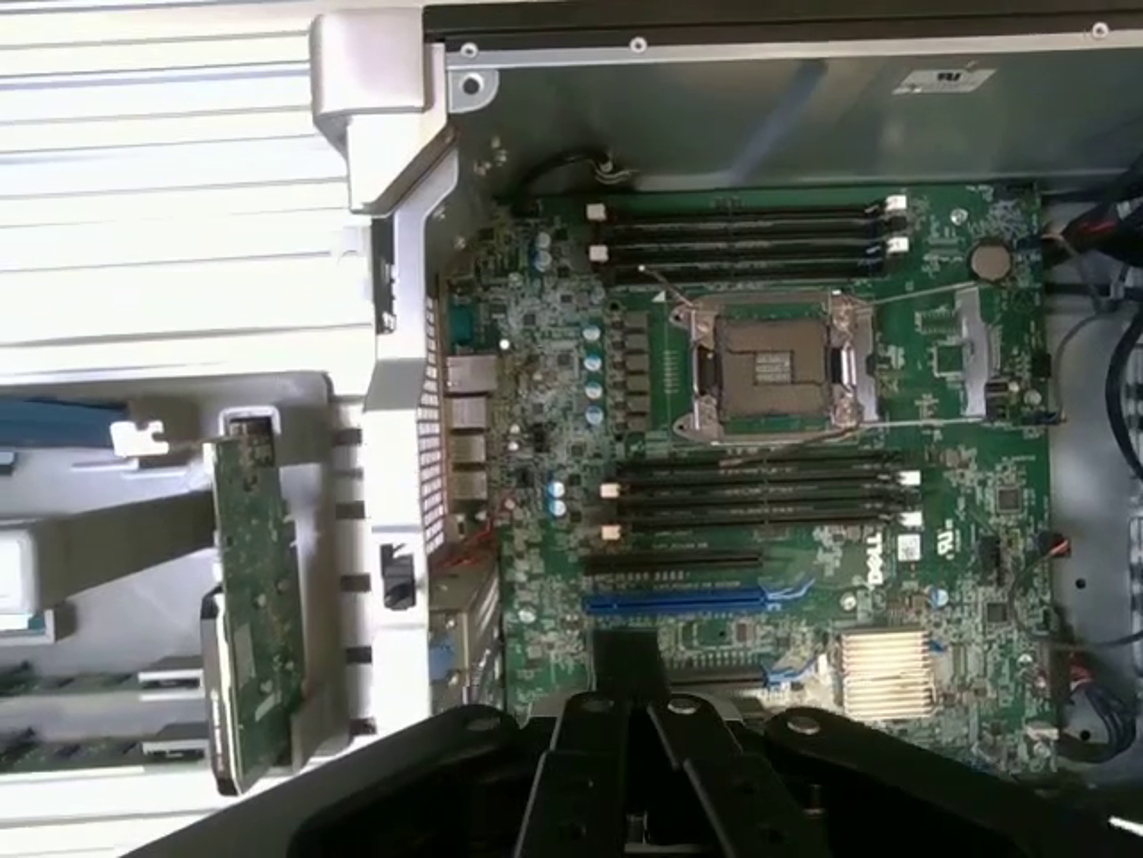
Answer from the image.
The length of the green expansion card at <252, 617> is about 6.4 inches.
